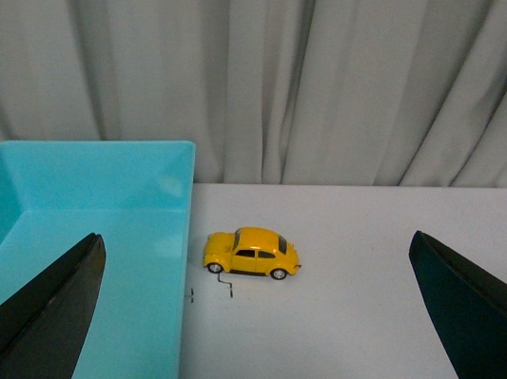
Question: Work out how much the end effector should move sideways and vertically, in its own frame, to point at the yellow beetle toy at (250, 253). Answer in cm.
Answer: Right 2.6 centimetres, then down 21.4 centimetres.

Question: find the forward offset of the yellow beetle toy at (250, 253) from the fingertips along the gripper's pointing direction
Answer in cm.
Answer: About 21.4 centimetres.

